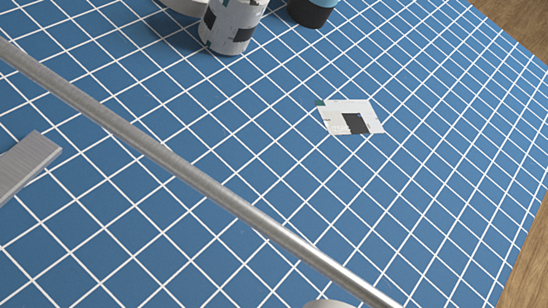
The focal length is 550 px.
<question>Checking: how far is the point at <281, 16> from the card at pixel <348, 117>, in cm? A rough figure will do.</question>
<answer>~18 centimeters</answer>
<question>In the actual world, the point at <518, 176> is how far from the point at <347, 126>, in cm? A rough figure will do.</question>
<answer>About 26 centimeters, straight-line.</answer>
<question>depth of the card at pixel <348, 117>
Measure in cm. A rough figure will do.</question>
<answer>68 centimeters or so.</answer>
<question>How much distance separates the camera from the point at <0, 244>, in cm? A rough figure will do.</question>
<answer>About 43 centimeters.</answer>
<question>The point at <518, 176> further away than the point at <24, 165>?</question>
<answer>yes</answer>
